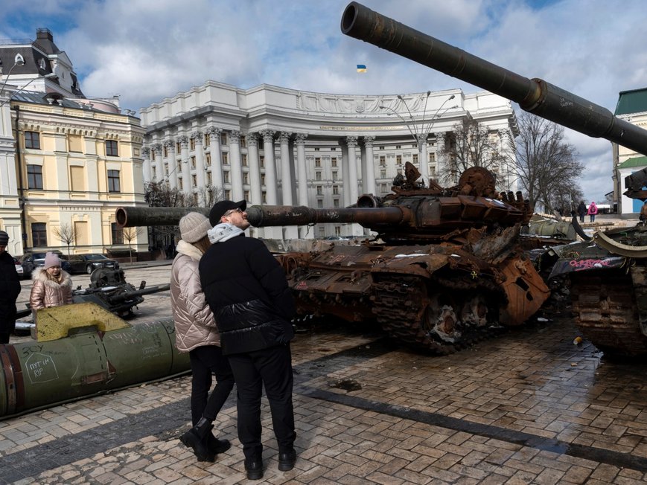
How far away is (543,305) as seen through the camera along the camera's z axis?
31.2 ft

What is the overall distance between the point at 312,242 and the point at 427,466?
20.3 ft

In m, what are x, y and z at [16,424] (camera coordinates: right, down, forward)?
(-2.85, 1.69, 5.14)

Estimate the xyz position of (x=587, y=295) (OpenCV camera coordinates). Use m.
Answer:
(2.85, 0.57, 6.05)

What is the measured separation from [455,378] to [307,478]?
2759 millimetres

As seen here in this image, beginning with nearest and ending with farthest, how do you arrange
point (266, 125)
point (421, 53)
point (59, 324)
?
point (421, 53), point (59, 324), point (266, 125)

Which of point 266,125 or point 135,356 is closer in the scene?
point 135,356

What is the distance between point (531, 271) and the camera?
28.2ft

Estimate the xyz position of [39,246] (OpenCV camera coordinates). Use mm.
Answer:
(-18536, 266, 36053)

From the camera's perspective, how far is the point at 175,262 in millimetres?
4079

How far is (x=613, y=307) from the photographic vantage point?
5.89 metres

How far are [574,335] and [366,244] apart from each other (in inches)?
131

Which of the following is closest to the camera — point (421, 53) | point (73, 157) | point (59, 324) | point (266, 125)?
point (421, 53)

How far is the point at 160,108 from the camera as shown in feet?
241

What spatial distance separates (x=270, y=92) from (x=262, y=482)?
64429 millimetres

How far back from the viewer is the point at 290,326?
150 inches

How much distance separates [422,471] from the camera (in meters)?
3.79

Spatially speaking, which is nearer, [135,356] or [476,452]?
[476,452]

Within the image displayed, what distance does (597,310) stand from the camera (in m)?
6.00

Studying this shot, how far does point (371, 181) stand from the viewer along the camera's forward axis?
7103cm

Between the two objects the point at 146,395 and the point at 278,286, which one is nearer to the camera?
the point at 278,286

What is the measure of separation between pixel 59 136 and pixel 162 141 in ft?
123

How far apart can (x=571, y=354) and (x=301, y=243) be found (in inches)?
227
